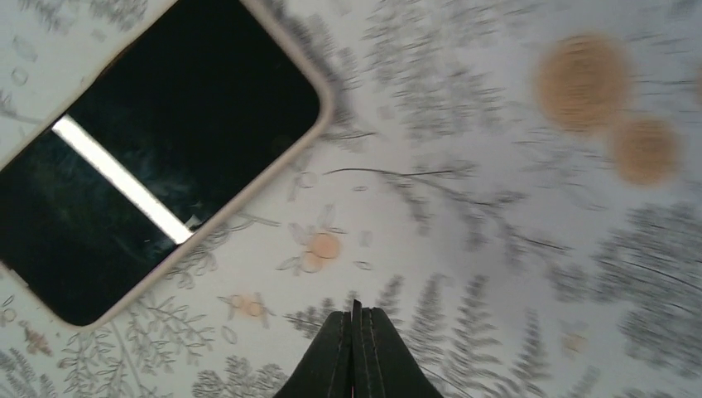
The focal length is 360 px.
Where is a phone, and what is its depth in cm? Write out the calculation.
Position in the image: (200, 109)
Edges: (88, 86), (215, 226)
Span in the image = √((215 − 88)² + (226 − 86)²) = 189 px
Real span ≈ 7.3 cm
Distance from the camera = focal length × real span ÷ span in the image = 360 × 7.3 ÷ 189 = 13.9 cm
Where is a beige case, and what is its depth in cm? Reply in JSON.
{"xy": [264, 16], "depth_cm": 13.9}
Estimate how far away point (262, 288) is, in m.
0.160
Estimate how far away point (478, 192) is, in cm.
15.5
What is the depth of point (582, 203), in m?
0.155
